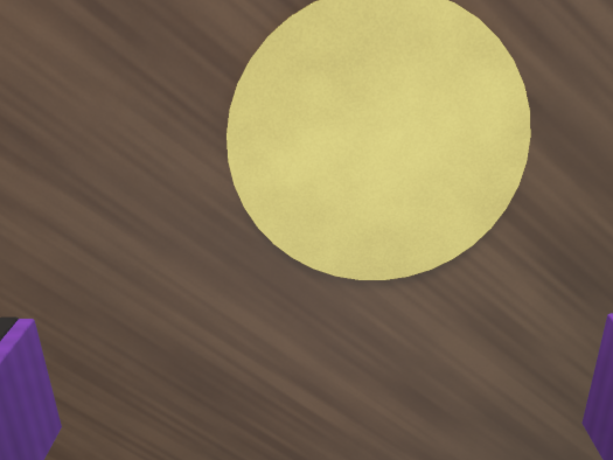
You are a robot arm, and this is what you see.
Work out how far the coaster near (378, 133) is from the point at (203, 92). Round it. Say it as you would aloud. five centimetres
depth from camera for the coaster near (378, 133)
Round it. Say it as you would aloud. sixteen centimetres
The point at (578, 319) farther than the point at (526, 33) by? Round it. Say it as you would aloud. four centimetres
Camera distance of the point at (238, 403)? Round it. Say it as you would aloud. twenty-one centimetres
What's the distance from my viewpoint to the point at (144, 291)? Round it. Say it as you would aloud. nineteen centimetres
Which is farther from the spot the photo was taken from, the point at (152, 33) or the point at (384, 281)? the point at (384, 281)
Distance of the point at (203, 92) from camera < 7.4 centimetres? nope
